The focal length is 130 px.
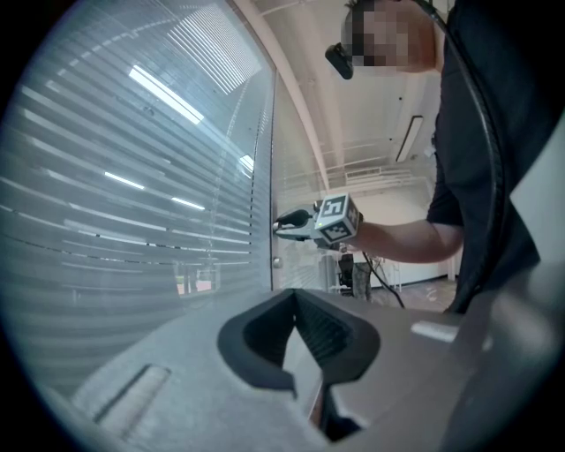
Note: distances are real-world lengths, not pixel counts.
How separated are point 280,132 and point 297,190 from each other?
29.7 cm

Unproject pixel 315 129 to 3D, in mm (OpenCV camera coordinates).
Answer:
(546, -1791, 2200)

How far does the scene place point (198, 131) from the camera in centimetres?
19.4

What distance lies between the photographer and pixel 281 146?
21.05 inches

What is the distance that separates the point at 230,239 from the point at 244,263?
64 mm

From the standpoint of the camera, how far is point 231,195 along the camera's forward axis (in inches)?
10.56

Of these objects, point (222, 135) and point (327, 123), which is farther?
point (327, 123)

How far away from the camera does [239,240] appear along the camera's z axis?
273 millimetres

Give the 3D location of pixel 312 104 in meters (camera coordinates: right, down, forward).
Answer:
(0.421, -1.922, 1.711)

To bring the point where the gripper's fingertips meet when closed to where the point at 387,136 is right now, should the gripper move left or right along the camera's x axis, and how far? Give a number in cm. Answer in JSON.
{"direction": "right", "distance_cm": 199.9}

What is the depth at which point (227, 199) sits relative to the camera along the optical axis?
257mm

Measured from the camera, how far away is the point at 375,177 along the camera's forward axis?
2692 mm

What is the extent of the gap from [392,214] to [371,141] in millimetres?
1836

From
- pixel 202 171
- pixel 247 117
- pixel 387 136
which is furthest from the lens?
pixel 387 136

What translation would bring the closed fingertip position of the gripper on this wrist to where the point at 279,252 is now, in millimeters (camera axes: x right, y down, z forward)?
(-30, 35, 285)

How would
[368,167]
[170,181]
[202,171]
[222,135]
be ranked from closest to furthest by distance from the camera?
[170,181] < [202,171] < [222,135] < [368,167]

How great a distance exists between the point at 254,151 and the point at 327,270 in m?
1.300

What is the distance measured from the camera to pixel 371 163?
2.836 meters

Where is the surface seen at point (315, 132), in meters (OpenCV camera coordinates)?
(0.554, -1.750, 2.256)

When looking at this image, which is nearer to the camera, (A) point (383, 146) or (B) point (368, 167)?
(A) point (383, 146)

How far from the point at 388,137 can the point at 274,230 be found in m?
3.209

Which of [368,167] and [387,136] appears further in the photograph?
[368,167]

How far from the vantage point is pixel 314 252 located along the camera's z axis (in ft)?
2.893

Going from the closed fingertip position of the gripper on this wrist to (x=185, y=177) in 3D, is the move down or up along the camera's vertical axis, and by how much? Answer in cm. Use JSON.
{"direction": "up", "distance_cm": 12.8}

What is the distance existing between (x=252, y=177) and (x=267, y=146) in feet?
0.560

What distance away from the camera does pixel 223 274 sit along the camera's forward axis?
225mm

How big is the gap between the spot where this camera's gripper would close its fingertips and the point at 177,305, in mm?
176
